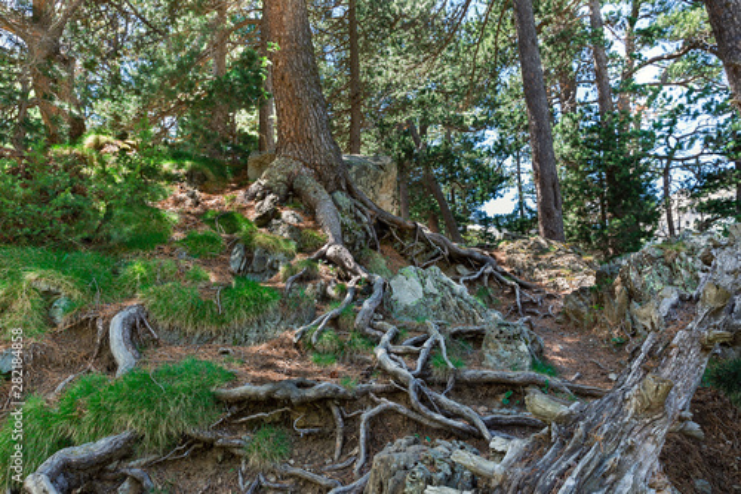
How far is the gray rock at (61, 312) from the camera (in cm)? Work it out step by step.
Edge pixels: (67, 297), (53, 323)
Actual span ~ 33.4 cm
Span in pixels = sqrt((67 - 53)**2 + (323 - 297)**2) = 30 px
Focal length ~ 420 px
Depth = focal length * actual span / span in pixels = 420 * 33.4 / 30 = 467.6 cm
